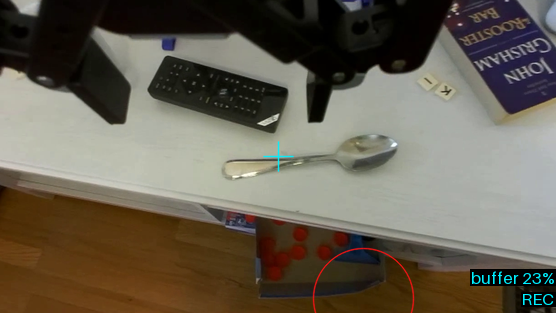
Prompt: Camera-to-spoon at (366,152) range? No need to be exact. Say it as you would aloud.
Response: Thirty-six centimetres

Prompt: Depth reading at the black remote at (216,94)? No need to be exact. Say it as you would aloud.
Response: Thirty-nine centimetres

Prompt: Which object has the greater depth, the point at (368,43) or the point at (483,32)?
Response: The point at (483,32)

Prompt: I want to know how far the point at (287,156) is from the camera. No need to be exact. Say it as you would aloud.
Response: Thirty-nine centimetres

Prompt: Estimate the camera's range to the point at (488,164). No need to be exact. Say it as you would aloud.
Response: Thirty-eight centimetres

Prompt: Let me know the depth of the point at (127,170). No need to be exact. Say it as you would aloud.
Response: Thirty-nine centimetres

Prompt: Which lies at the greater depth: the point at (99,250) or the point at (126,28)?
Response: The point at (99,250)

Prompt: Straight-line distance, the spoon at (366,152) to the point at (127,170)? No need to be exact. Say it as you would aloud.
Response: Twenty-seven centimetres

